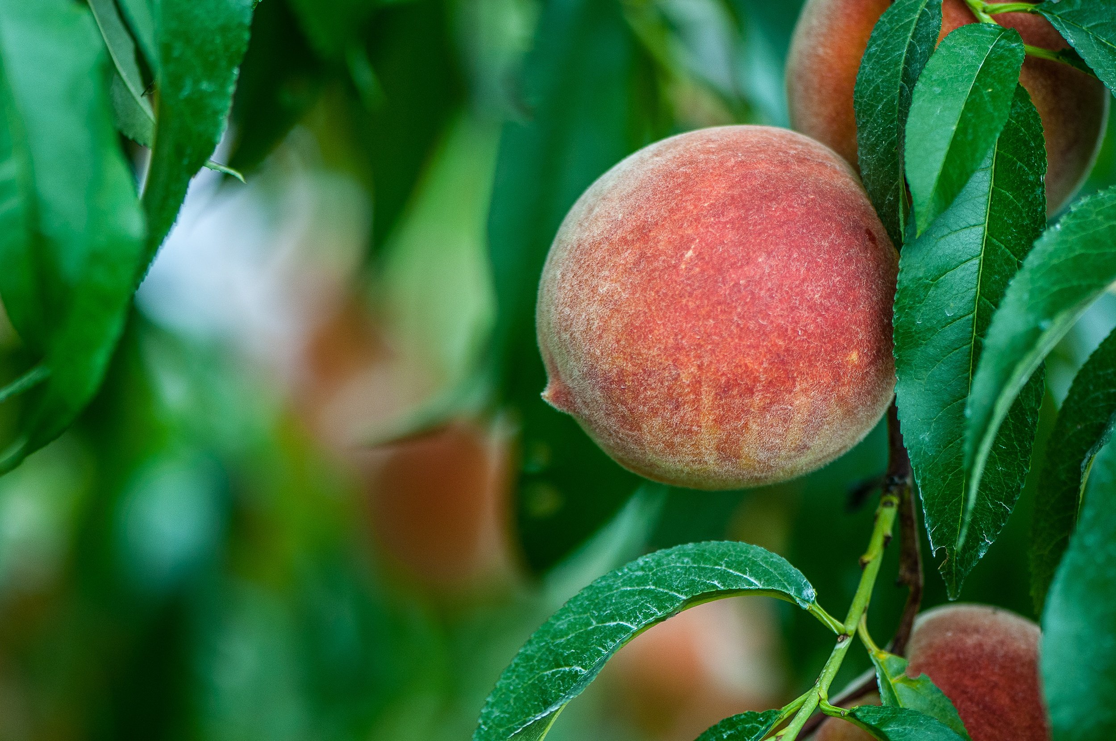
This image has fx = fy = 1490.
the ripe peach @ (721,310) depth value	28.4 cm
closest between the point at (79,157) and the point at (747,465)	the point at (79,157)
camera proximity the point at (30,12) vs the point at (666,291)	the point at (30,12)
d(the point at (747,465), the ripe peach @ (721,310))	3.3 cm
